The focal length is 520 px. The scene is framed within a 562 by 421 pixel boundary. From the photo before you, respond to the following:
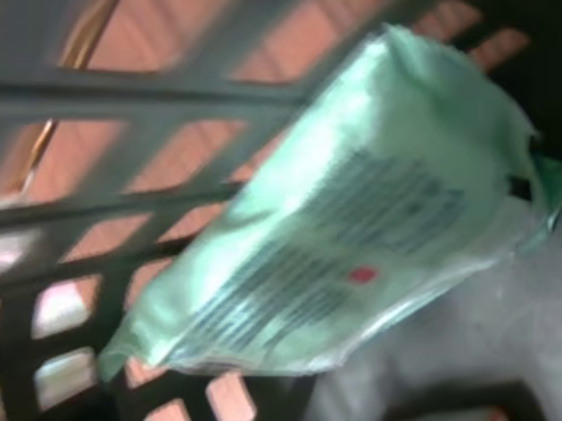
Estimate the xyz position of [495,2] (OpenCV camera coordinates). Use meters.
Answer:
(0.035, -0.034, 0.082)

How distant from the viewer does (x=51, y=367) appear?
14.4cm

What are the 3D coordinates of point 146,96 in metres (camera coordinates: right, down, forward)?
(-0.016, -0.014, 0.069)

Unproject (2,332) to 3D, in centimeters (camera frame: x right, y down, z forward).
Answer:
(-6.3, 2.8, 12.9)

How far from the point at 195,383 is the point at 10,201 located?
110mm

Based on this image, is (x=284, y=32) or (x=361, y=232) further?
(x=361, y=232)

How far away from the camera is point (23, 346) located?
0.445ft

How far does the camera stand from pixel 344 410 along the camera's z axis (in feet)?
0.591

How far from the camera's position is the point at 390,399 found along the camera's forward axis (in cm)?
16.5

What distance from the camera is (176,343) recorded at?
0.132m

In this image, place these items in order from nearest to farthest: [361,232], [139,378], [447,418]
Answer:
[361,232], [447,418], [139,378]

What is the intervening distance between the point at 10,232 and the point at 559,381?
12.7 centimetres

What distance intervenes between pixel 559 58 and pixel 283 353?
3.77 inches

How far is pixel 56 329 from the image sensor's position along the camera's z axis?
0.461 feet

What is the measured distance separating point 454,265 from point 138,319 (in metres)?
0.083

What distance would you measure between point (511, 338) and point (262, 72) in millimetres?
101

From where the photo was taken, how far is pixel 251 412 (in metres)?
0.182

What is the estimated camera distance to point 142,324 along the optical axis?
13.8 centimetres

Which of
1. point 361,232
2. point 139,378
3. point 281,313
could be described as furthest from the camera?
point 139,378

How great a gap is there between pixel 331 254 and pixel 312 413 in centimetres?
11.2

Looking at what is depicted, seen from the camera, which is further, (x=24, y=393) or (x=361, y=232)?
(x=24, y=393)

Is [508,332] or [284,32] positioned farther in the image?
[508,332]

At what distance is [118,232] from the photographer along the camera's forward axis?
113 millimetres
